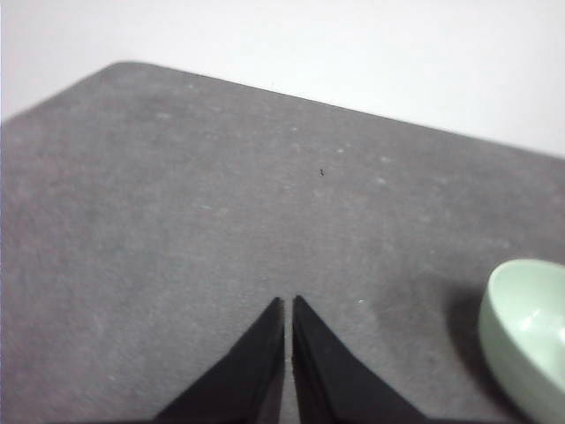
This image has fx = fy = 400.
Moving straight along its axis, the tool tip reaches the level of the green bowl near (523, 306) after 154 mm.
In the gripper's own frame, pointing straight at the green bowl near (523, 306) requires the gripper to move down.
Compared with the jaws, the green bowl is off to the right.
